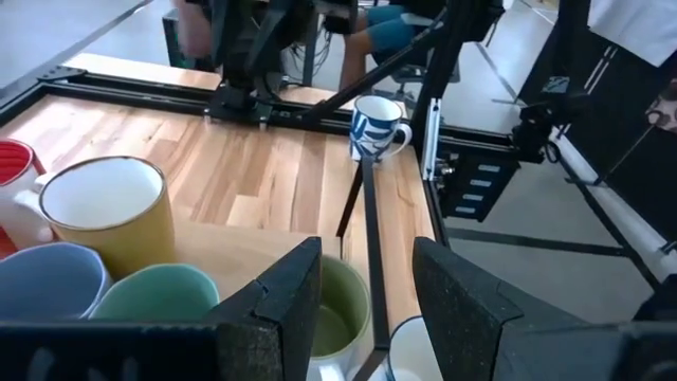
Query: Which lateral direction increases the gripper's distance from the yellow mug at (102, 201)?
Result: Right
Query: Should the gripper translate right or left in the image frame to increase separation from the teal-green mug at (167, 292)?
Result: Right
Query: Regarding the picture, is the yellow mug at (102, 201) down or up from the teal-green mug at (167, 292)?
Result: Up
